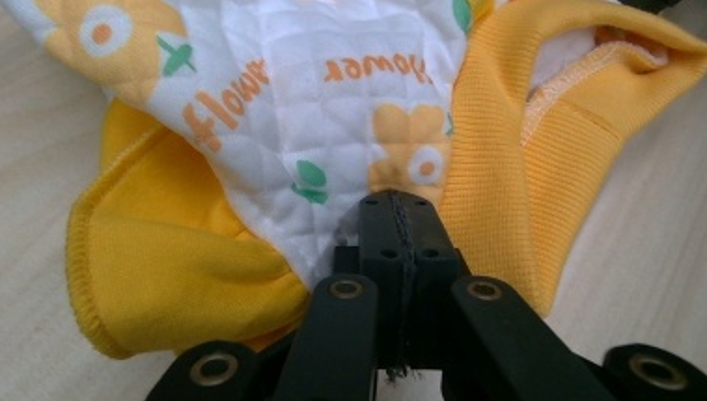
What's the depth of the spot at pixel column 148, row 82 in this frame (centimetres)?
8 centimetres
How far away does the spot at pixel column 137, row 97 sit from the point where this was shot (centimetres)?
8 centimetres
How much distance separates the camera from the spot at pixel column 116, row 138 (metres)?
0.09 metres
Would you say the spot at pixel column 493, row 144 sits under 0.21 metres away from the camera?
Yes
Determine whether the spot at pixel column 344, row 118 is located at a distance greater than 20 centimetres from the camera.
No
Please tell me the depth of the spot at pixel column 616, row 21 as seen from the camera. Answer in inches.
4 inches
